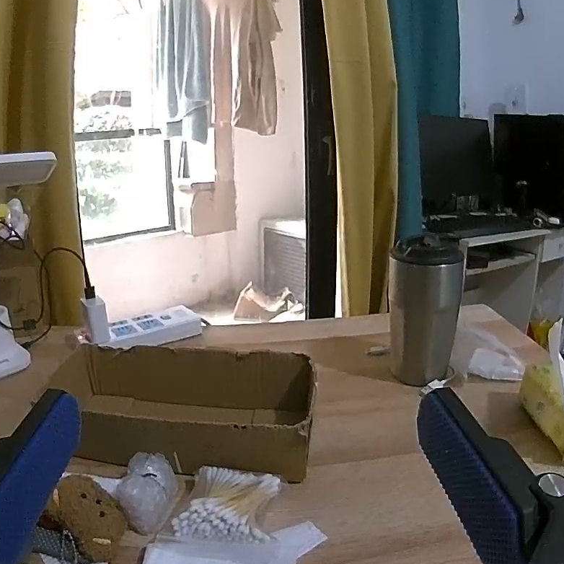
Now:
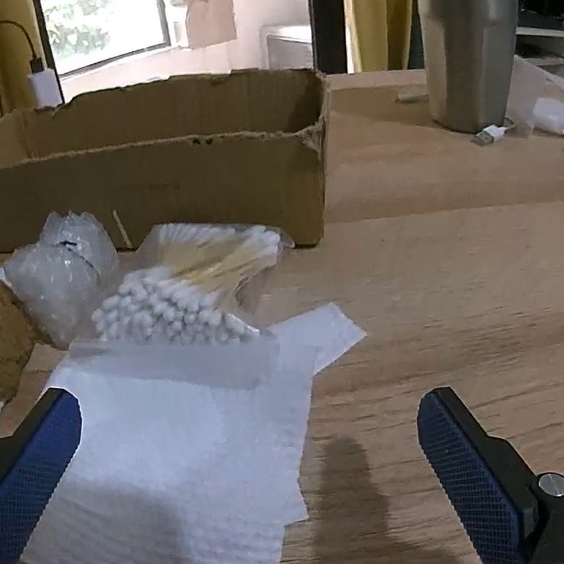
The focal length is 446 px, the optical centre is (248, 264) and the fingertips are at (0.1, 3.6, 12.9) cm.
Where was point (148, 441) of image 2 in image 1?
out of view
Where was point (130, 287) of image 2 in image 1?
[196, 508]
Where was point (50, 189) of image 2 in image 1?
[130, 432]
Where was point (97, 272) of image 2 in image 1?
[168, 493]
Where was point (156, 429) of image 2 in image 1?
out of view
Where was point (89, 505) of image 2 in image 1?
out of view
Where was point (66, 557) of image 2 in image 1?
out of view
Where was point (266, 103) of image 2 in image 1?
[273, 375]
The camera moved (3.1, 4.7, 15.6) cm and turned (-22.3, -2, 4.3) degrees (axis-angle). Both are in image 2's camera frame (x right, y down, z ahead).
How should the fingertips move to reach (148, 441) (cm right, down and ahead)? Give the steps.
Same point in image 1: out of view, so can't triangulate
Estimated depth ≈ 14.7 cm
Right of the camera ≈ -3.6 cm
Down from the camera ≈ 6.3 cm
From the fingertips = (right, down, depth) - fingertips = (-3.6, 6.3, 14.7) - (0.1, 3.6, 12.9) = (-3.7, 2.7, 1.8) cm
Between the fingers? no
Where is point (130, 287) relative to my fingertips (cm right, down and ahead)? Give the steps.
Same point in image 1: (196, 508)
Lens distortion: large, but it mostly cancels out here
Corrected for the turn = (196, 508) rotated by (22.3, 2, -4.3) degrees = (227, 316)
Disparity in x = 227 - 130 = 97 px
Pixels from centre = 227 - 248 = -21 px
Depth = (focal length · move right - pixels from centre · move ahead) / disparity = (446 · 3.1 - (-21) · 15.6) / 97 = (1382.6 - (-327.6)) / 97 = 1710.2 / 97 = 17.6 cm
Right of the camera = (x - centre x) · depth / focal length = (130 - 248) · 17.6 / 446 = -4.7 cm
Down from the camera = (y - centre y) · depth / focal length = (287 - 264) · 17.6 / 446 = 0.9 cm
From the fingertips = (right, down, depth) - fingertips = (-4.7, 0.9, 17.6) - (0.1, 3.6, 12.9) = (-4.8, -2.7, 4.7) cm
Between the fingers? no
